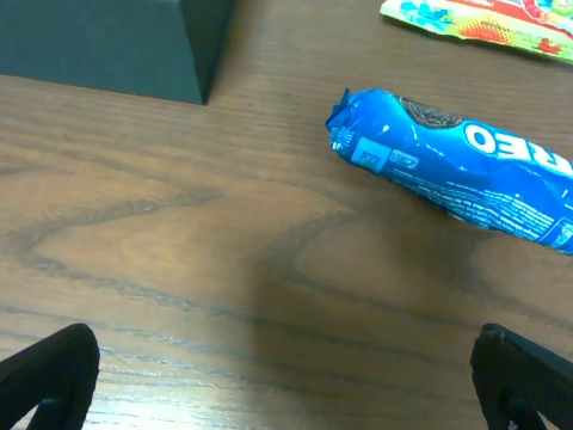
Prompt: How far does the hand have to reach forward to get level with the Haribo bag seen at x=491, y=18? I need it in centimetres. Round it.
Response: In the gripper's forward direction, the gap from the tips to the Haribo bag seen at x=491, y=18 measures 21 centimeters.

Prompt: Horizontal and vertical move so the jaws point at the Haribo bag seen at x=491, y=18? I need it in centimetres. Round it.
Response: The gripper is lined up with the Haribo bag seen at x=491, y=18 once it moves 14 centimeters right and 8 centimeters up.

Prompt: Can you confirm the blue Oreo packet seen at x=501, y=173 lies to the right of the end effector?
Response: yes

Prompt: How much farther forward along the gripper's pointing direction is the blue Oreo packet seen at x=501, y=173 than the fingertips? I need it in centimetres. Round it.
Response: To be level with the blue Oreo packet seen at x=501, y=173, the gripper must still advance 11 centimeters.

